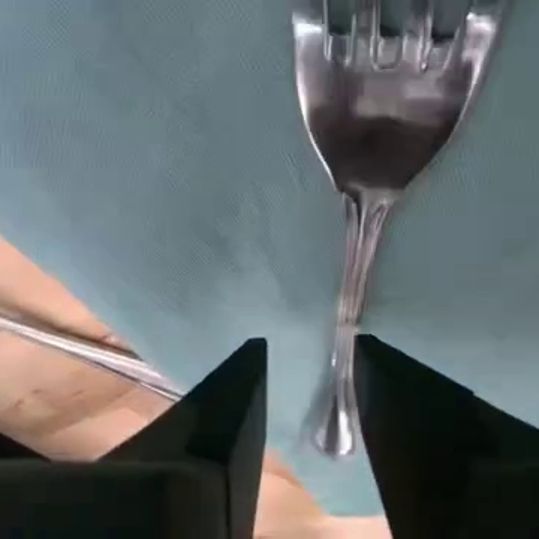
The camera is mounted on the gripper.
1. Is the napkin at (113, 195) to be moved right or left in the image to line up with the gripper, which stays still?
right
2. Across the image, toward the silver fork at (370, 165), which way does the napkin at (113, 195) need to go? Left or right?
right
